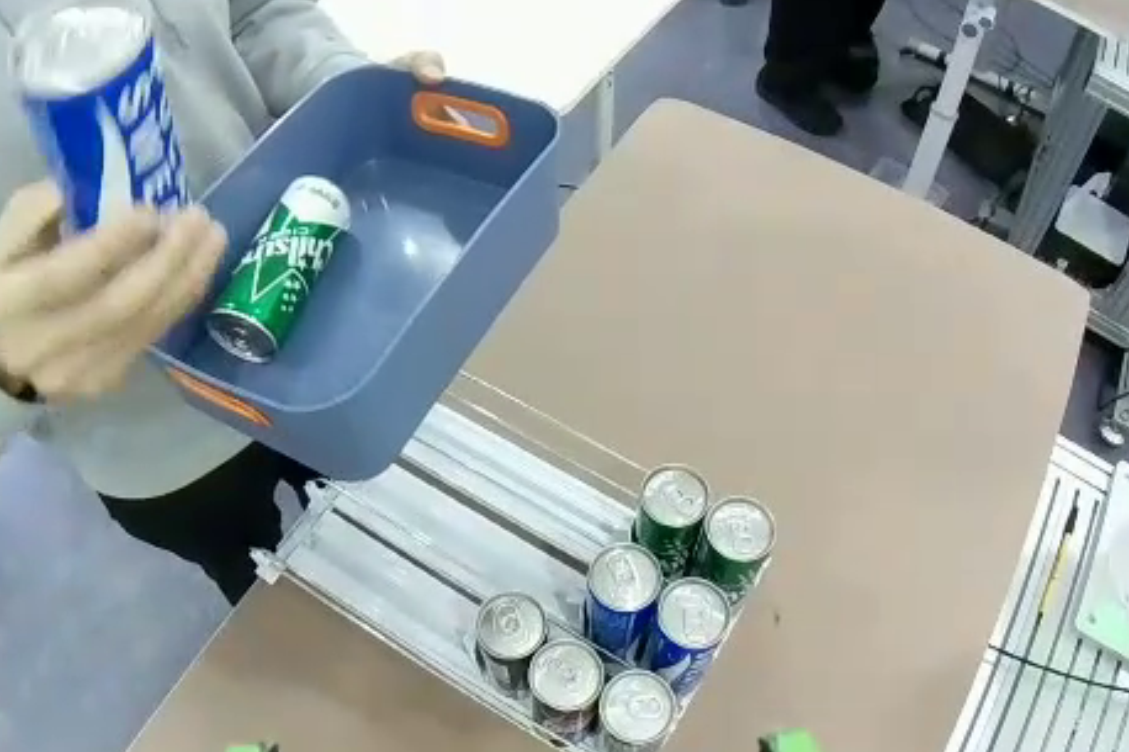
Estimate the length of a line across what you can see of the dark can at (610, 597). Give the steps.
Actual size ≈ 4.8 cm
Edges: (587, 591), (653, 610)
Apparent size = √((653 - 587)² + (610 - 591)²) = 69 px
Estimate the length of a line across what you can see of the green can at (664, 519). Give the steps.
Actual size ≈ 4.7 cm
Edges: (637, 512), (699, 529)
Apparent size = √((699 - 637)² + (529 - 512)²) = 64 px
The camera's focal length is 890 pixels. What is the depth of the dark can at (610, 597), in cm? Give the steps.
Depth = focal length × actual size / apparent size = 890 × 4.8 / 69 = 61.9 cm
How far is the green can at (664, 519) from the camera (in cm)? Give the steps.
Depth = focal length × actual size / apparent size = 890 × 4.7 / 64 = 65.4 cm
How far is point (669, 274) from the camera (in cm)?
91.5
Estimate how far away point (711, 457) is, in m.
0.813
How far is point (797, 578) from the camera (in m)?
0.755
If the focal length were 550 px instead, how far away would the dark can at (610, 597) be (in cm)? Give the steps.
Depth = focal length × actual size / apparent size = 550 × 4.8 / 69 = 38.3 cm
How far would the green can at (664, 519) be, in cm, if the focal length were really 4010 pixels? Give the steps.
Depth = focal length × actual size / apparent size = 4010 × 4.7 / 64 = 294.5 cm
